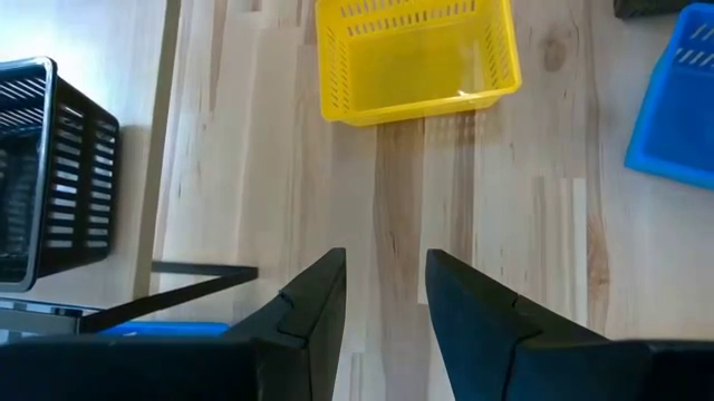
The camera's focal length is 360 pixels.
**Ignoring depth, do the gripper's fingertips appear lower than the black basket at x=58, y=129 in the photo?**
Yes.

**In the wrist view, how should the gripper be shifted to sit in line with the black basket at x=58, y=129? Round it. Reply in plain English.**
I'd say 16 cm to the left and 3 cm up.

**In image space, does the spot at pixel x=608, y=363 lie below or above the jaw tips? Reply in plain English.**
In the image, the spot at pixel x=608, y=363 is below the jaw tips.

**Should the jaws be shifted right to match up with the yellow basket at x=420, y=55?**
Yes.

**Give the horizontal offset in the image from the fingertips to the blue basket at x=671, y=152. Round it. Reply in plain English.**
24 cm to the right, more or less.

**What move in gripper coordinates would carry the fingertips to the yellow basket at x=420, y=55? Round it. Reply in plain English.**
The TCP reaches the yellow basket at x=420, y=55 after a tool-frame translation of 5 cm to the right, 7 cm up and 28 cm forward.

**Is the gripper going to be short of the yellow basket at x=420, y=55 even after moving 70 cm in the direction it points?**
No.

